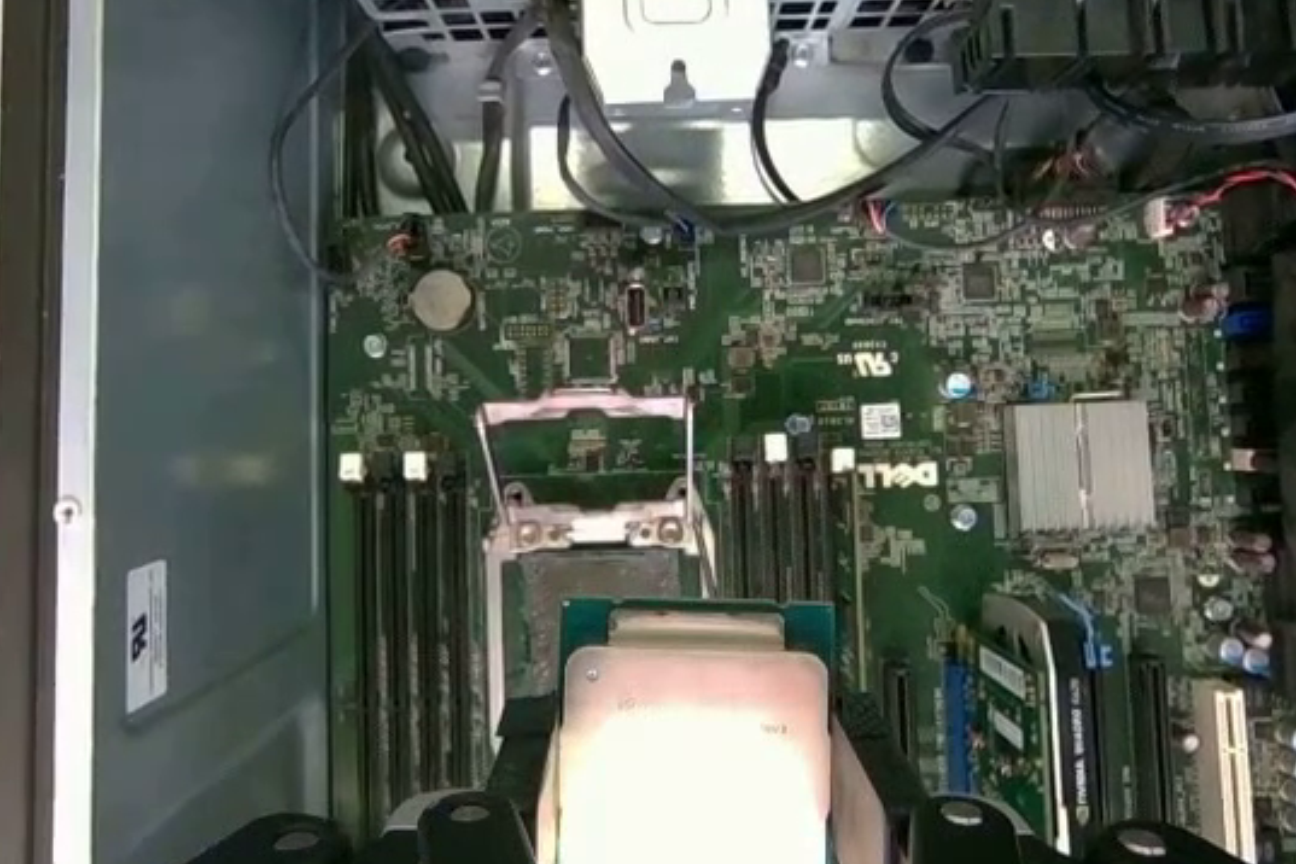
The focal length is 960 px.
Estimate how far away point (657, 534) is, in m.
0.312
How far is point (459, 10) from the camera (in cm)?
31.2
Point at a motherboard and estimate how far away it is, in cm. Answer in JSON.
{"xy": [968, 450], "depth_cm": 31.8}
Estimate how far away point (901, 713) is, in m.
0.305
